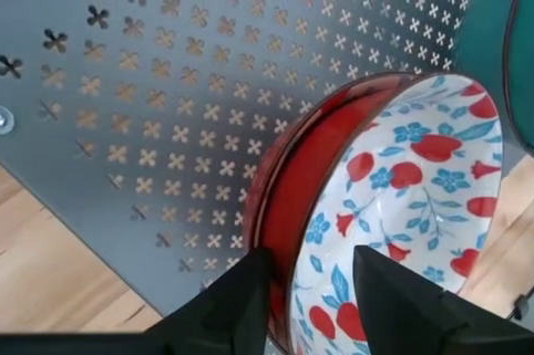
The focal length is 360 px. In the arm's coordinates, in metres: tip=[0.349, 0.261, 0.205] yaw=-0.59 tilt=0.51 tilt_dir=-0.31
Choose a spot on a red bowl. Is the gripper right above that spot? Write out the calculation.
Red bowl: at (287, 184)
Where the gripper would land: (237, 217)
Error right in the picture ≈ -0.008 m, after correcting for the viewing angle (in raw pixels, the point is right of the landing spot)
Error up in the picture ≈ 0.025 m
Picture right, in the arm's axes = (cos(yaw), sin(yaw)) = (cos(-0.59), sin(-0.59)) = (0.831, -0.556)
Picture up, in the arm's axes = (-sin(yaw), cos(yaw)) = (0.556, 0.831)
Move = error right × picture right + error up × picture up = -0.008 × (0.831, -0.556) + 0.025 × (0.556, 0.831) = (0.007, 0.025) m
New position = tip + move = (0.349, 0.261) + (0.007, 0.025) = (0.356, 0.286) m
Distance to move = √(0.007² + 0.025²) = 0.026 m
Lined up (within 0.02 m)? 0.026 ≥ 0.02, so no
